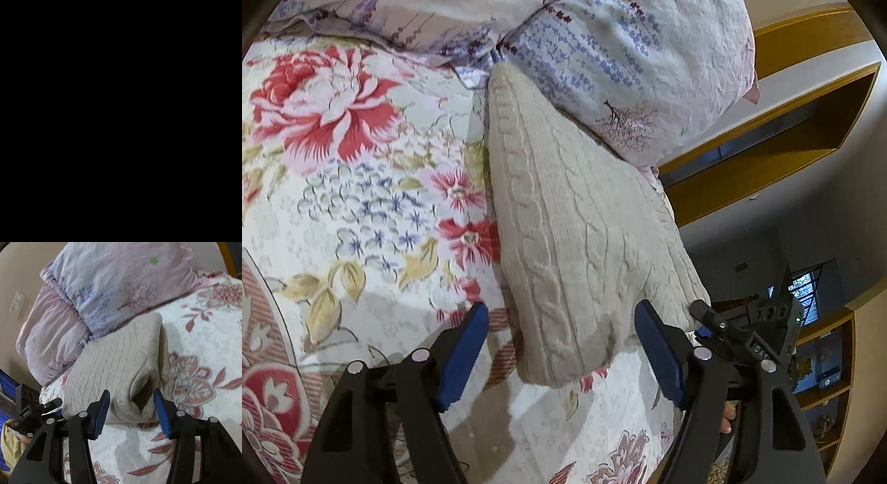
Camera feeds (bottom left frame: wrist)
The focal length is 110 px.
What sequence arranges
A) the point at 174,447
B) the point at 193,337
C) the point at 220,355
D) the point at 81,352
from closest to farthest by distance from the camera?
the point at 174,447, the point at 220,355, the point at 193,337, the point at 81,352

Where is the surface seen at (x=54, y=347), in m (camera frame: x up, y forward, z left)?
(0.061, 0.405, 0.270)

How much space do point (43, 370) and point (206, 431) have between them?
621mm

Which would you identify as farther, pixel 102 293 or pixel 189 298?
pixel 102 293

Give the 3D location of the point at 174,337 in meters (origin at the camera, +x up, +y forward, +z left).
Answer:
(0.048, 0.199, -0.101)

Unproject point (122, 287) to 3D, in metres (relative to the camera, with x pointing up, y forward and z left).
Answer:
(0.203, 0.259, 0.000)

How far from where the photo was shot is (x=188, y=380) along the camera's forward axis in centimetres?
13.7

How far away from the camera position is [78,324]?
0.386 meters

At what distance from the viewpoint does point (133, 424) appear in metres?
0.148

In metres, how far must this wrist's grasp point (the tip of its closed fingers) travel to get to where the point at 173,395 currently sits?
0.061

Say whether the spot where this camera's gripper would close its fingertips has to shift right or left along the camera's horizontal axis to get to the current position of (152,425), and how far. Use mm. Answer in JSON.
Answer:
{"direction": "right", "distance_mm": 27}

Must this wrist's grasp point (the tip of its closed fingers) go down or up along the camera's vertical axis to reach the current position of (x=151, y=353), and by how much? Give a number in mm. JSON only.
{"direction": "up", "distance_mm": 48}

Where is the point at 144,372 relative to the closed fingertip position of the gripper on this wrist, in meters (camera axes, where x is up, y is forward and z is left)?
(0.027, -0.013, -0.011)

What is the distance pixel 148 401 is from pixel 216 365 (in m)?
0.109

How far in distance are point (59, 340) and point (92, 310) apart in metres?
0.178

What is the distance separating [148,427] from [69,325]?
0.404 meters

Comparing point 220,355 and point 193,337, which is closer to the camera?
point 220,355

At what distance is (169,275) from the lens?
211mm

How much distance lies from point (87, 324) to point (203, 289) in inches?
15.43

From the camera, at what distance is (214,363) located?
0.120m

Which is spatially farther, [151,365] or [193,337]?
[193,337]

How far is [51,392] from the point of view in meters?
0.499

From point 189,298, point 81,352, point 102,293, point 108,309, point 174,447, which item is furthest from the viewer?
point 81,352

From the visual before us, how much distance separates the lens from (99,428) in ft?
0.246

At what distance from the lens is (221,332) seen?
0.132 meters

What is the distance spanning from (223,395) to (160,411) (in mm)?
90

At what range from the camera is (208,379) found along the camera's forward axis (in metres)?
0.117
